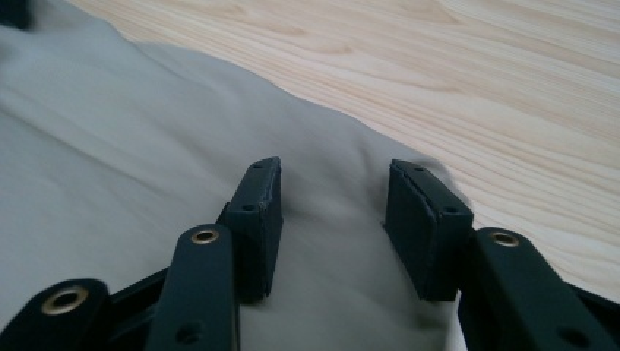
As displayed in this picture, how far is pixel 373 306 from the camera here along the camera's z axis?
0.093 metres

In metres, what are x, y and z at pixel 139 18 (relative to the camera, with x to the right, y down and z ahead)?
(-0.113, -0.104, 0.210)

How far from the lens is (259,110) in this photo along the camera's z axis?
16.1cm

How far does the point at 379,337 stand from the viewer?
89mm

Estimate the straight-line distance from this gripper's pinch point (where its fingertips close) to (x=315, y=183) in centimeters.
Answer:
1.9

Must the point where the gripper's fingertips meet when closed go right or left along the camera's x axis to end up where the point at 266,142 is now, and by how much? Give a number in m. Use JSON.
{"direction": "left", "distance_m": 0.029}

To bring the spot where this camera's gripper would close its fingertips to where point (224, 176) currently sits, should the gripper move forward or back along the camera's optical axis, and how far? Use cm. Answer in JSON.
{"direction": "forward", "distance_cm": 2.5}

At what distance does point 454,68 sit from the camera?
7.15 inches

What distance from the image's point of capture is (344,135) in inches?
5.69

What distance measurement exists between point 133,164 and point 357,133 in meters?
0.104

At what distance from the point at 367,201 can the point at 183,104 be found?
0.108 meters

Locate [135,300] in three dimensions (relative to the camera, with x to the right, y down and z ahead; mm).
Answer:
(-37, 26, 66)

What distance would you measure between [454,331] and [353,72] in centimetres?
13.8

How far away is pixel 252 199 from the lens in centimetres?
8.0

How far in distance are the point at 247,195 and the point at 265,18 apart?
0.167 m

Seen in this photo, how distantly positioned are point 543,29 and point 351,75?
5.20 inches

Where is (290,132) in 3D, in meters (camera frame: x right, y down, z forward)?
(-0.009, -0.020, 0.150)

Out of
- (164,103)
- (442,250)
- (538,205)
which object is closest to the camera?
(442,250)

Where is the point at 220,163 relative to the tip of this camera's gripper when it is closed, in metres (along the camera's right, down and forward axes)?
(-0.049, -0.012, 0.029)

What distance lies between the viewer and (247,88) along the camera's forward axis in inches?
6.64

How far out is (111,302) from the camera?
0.203 ft

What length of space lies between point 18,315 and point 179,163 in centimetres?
9.4

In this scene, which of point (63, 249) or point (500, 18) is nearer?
point (63, 249)

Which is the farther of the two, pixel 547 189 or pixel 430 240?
pixel 547 189

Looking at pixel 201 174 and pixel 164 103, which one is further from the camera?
pixel 164 103

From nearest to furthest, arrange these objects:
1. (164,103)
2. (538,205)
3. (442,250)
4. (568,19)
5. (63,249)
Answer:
(442,250) < (63,249) < (538,205) < (164,103) < (568,19)

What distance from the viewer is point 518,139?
154mm
